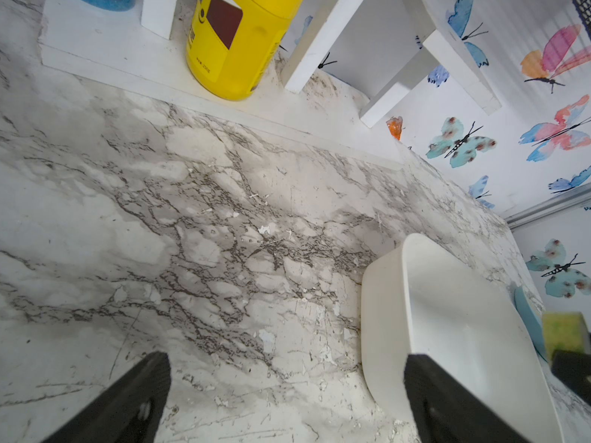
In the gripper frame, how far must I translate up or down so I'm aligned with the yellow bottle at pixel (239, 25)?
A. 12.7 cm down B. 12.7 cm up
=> B
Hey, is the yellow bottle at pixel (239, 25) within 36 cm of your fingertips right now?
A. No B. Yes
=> B
